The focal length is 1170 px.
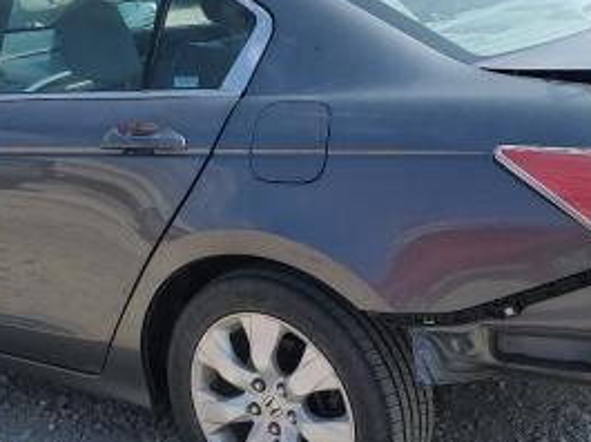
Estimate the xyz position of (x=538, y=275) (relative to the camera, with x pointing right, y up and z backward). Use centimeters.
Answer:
(54, -12, -262)

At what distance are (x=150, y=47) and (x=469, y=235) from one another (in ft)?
3.68

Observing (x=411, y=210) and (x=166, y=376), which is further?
(x=166, y=376)

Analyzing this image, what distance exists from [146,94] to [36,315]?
795 mm

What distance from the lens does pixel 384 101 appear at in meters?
2.80

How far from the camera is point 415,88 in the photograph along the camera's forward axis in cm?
281

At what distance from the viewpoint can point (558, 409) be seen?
3.72 metres

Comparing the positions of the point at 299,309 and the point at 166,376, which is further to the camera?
the point at 166,376

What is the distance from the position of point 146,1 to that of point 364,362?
4.00 ft

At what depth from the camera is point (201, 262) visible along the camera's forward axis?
3.09 m

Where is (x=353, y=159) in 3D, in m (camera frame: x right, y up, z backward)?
(0.14, 0.15, -2.80)

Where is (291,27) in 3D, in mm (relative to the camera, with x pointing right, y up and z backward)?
(-12, 495, -2995)

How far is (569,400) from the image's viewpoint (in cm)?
377

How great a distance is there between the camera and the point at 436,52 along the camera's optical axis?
2889mm

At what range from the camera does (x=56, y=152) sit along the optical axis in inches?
130

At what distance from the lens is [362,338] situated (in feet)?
9.39

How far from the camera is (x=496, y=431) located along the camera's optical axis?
11.9 ft

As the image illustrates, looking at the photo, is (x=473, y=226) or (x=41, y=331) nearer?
(x=473, y=226)

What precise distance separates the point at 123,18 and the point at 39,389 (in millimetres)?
1497

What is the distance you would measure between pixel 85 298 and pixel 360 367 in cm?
92

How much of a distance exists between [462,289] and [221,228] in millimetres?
638
